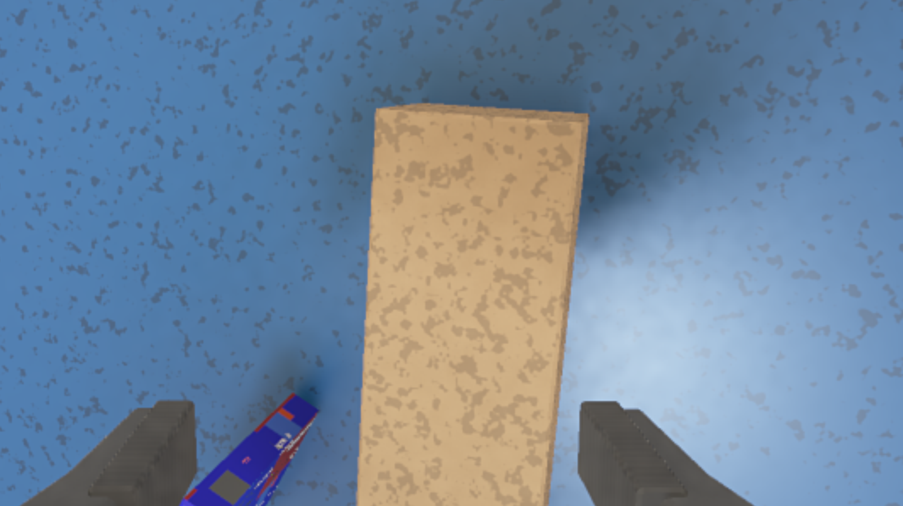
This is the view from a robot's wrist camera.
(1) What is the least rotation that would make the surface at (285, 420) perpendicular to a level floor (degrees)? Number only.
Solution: 0
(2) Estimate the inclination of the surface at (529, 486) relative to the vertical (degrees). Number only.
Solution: 90
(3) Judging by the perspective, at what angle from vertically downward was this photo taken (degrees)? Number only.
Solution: 17
